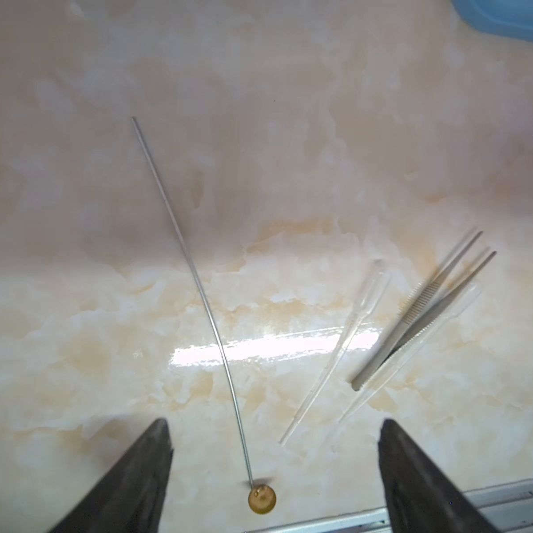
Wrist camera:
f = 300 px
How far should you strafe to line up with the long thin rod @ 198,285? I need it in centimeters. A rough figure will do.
Left: 4cm
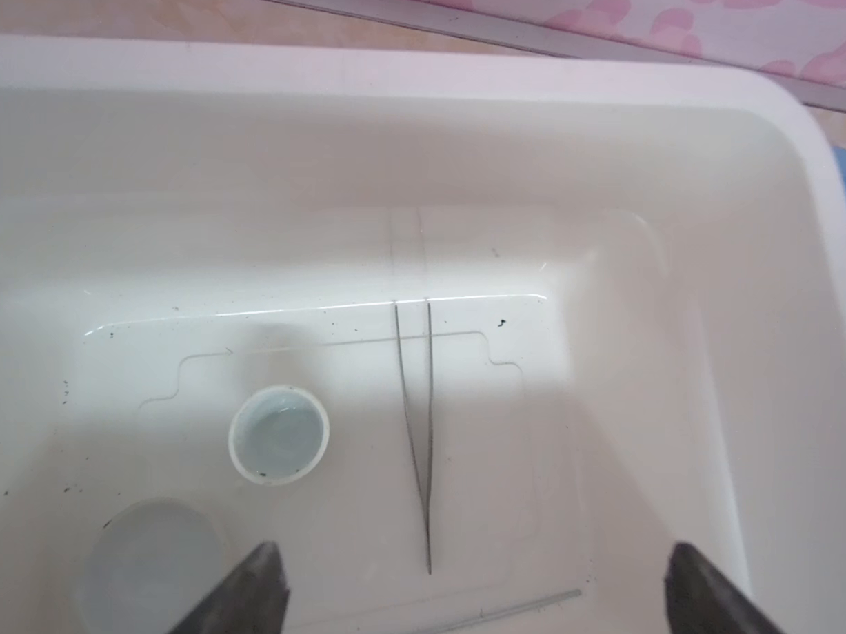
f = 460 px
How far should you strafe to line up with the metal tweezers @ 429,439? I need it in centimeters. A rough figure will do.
Left: 2cm
